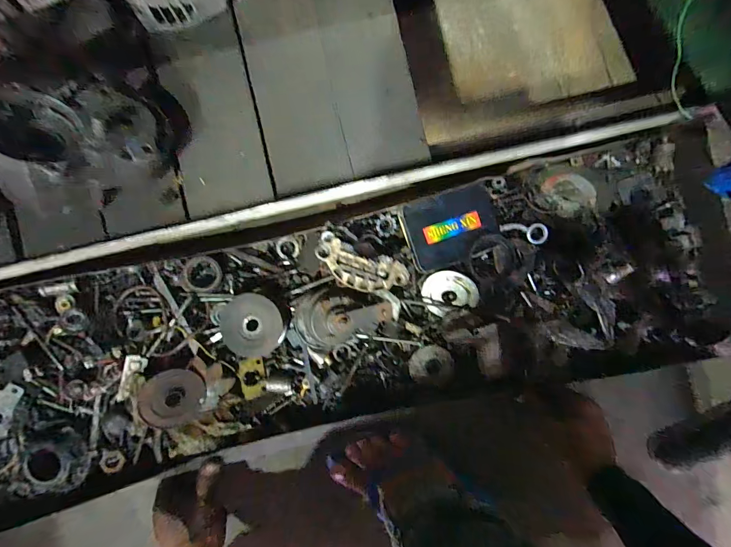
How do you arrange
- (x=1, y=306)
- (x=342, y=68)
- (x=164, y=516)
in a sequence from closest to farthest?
(x=342, y=68)
(x=164, y=516)
(x=1, y=306)

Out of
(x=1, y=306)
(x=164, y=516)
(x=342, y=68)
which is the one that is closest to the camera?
(x=342, y=68)

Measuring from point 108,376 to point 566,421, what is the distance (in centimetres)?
57.9

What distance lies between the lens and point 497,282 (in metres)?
0.49

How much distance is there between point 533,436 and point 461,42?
566mm

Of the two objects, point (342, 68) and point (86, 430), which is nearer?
point (342, 68)

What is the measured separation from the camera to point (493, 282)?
0.49 meters

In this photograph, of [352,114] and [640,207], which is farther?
[640,207]

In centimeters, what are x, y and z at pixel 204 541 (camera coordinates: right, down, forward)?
(-18.7, 31.1, 41.6)

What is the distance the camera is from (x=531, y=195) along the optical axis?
48.4 centimetres

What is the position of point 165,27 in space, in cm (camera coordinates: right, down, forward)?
(-21.1, -25.9, 36.5)

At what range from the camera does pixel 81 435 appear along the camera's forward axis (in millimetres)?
452

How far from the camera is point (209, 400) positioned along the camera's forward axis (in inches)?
18.31

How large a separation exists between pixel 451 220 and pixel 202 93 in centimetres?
33.2

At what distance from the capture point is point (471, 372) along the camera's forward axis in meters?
0.50

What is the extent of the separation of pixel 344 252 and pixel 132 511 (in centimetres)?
50.0

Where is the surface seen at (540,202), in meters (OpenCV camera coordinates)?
(0.236, -0.096, 0.479)

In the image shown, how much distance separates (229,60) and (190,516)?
0.53 meters

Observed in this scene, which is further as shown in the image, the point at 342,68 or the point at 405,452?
the point at 405,452

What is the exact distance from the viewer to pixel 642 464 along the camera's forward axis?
1.736 ft

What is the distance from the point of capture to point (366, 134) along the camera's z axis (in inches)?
15.18

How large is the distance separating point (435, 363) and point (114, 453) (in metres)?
0.44

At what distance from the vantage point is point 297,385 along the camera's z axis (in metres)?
0.49
